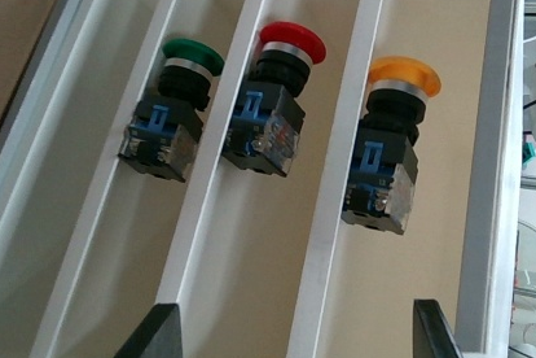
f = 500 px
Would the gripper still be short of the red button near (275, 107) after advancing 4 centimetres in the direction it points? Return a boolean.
true
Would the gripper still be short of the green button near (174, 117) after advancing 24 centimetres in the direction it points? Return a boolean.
false
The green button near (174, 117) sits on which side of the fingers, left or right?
left
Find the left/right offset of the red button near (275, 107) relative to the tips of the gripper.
left: 1.7 centimetres
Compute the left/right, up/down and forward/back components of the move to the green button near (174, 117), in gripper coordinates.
left: 7.5 centimetres / up: 6.0 centimetres / forward: 11.5 centimetres
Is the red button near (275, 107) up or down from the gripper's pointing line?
up
